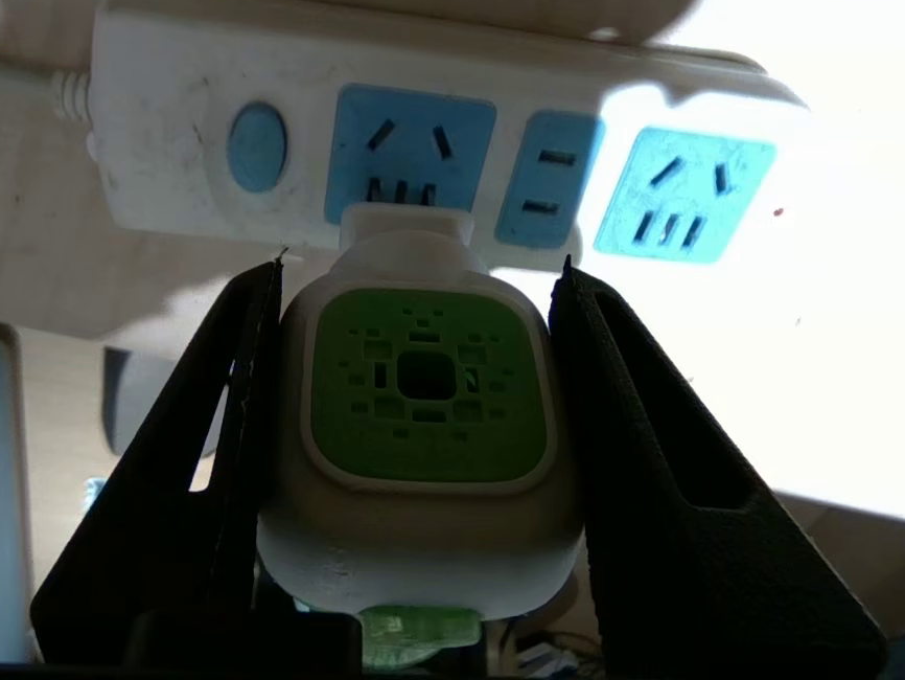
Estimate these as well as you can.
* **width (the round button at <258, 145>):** 1.3 centimetres.
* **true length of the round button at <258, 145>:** 2.0 centimetres.
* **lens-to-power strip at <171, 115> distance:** 14.4 centimetres.
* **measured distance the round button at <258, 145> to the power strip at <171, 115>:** 2.0 centimetres.
